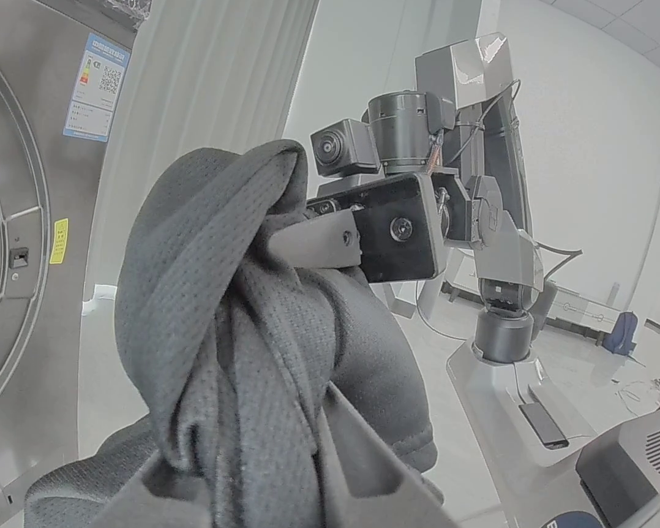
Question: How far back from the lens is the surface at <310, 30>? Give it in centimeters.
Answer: ~207.8cm

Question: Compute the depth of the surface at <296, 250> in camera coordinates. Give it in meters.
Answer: ~0.128m

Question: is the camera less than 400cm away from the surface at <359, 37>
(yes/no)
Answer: Yes

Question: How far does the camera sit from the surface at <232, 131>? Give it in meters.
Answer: ~1.510m

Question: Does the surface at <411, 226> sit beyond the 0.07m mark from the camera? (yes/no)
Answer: Yes

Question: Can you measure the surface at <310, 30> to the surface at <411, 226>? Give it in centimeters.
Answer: ~262.9cm

